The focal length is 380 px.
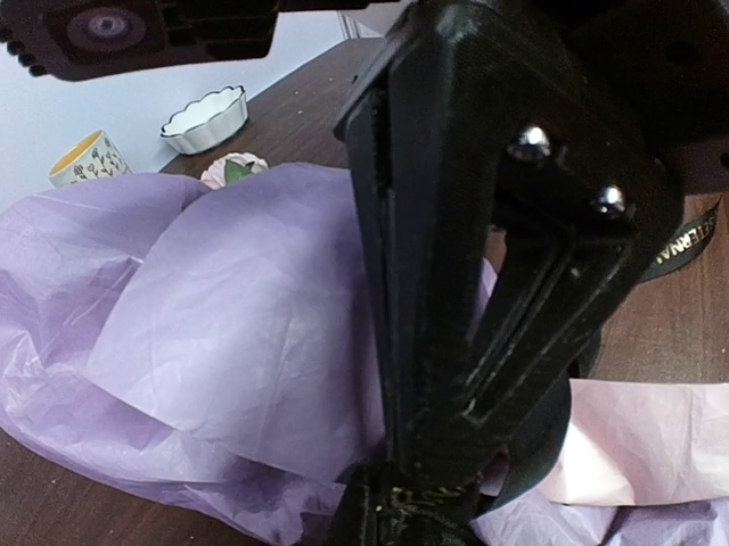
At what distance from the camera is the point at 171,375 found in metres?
0.083

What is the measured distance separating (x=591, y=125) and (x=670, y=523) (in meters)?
0.137

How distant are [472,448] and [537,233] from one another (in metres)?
0.042

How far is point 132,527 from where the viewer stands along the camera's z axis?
0.598 ft

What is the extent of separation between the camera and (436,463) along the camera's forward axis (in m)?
0.066

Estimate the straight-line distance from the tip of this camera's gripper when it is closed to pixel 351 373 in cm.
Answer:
3.1

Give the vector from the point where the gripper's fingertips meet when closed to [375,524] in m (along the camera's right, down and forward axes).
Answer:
(-0.001, -0.005, -0.026)

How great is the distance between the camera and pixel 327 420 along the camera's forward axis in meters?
0.094

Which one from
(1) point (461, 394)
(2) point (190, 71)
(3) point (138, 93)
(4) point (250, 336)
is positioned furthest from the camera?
(2) point (190, 71)

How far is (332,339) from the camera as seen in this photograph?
100 mm

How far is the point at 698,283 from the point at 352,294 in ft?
0.814

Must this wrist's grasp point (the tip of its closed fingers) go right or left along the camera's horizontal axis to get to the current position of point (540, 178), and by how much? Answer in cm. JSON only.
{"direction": "right", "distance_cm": 2.3}

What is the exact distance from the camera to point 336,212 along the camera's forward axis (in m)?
0.117

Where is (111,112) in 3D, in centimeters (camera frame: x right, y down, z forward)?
(-38.3, -25.2, 42.9)

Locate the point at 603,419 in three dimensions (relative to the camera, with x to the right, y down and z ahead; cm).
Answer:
(8.0, 4.7, 11.1)

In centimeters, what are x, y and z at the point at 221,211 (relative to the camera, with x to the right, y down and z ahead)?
(-4.9, -2.4, 11.5)

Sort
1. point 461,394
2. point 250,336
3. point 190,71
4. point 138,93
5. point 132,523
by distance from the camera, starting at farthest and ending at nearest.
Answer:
point 190,71 > point 138,93 > point 132,523 > point 250,336 > point 461,394

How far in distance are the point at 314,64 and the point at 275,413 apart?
2.319 ft

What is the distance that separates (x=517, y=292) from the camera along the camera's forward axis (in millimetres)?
65

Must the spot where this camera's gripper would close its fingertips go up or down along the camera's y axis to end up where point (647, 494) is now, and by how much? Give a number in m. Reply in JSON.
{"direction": "down", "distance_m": 0.023}

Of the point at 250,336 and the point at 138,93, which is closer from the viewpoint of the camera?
the point at 250,336

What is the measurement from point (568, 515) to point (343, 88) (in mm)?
560

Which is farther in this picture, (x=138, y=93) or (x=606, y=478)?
(x=138, y=93)

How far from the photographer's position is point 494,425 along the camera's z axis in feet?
0.216

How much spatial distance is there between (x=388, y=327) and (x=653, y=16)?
2.58 inches

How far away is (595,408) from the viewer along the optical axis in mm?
113

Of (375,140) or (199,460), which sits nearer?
(375,140)
